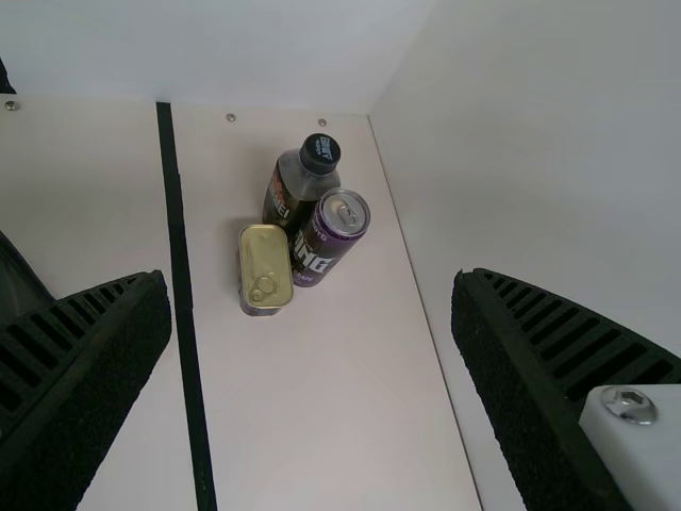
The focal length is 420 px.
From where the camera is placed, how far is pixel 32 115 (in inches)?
19.49

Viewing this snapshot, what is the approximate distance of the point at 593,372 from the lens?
0.235 ft

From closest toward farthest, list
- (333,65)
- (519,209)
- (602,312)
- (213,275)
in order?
(602,312), (519,209), (213,275), (333,65)

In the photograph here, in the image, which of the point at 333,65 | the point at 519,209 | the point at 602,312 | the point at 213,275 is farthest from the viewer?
the point at 333,65

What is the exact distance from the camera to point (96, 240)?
46.6cm

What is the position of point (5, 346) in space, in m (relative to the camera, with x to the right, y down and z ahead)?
(-0.058, 0.016, 0.071)

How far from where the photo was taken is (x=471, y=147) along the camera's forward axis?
1.585ft

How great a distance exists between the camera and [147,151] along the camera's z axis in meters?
0.529

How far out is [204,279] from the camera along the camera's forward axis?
1.614 ft

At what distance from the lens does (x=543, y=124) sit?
0.394 meters

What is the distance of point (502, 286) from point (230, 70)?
0.541m

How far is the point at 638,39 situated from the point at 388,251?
36.4 cm

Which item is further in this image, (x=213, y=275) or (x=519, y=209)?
(x=213, y=275)

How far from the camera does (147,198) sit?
1.657 ft

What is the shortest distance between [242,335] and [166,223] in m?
0.164

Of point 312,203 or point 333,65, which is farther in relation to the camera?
point 333,65

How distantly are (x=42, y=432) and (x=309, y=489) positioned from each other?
44.2cm

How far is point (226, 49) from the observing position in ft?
1.683

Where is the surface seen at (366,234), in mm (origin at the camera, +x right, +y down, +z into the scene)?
(36, -29, 600)

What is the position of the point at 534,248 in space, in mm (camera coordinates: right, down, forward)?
(193, -6, 416)

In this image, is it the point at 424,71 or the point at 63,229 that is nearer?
the point at 63,229

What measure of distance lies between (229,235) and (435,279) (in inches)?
10.87

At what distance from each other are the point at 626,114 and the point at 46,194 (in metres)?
0.575
